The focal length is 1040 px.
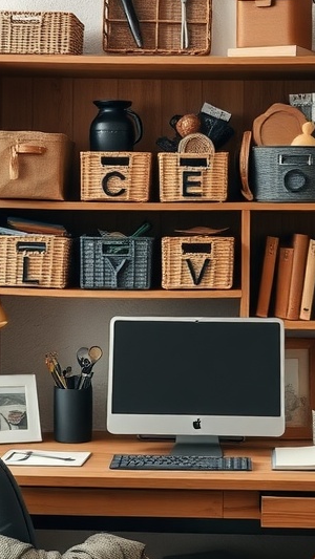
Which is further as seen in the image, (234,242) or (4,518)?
(234,242)

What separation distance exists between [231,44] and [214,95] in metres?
0.16

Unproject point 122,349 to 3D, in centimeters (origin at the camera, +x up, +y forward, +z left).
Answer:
(-19, 284, 10)

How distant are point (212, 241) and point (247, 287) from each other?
0.16 meters

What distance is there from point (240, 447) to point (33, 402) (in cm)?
60

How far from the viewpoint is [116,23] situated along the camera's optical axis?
3013 mm

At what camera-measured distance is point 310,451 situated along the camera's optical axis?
272 centimetres

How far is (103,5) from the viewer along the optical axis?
3030 mm

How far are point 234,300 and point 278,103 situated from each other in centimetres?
59

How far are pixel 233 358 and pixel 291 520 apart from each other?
52cm

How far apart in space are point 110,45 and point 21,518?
1.48 m

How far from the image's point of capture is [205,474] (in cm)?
251

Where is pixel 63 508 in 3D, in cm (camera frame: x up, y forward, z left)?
(-56, 253, 23)

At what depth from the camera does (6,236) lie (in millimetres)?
2908

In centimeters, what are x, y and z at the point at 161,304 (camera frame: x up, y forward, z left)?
(-8, 316, -1)

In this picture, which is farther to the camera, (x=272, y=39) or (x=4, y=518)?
(x=272, y=39)

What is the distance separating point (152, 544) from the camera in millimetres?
3158

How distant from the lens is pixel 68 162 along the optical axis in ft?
9.91

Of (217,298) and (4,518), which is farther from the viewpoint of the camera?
(217,298)

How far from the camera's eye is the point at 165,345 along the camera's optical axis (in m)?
2.84

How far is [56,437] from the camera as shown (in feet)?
9.66
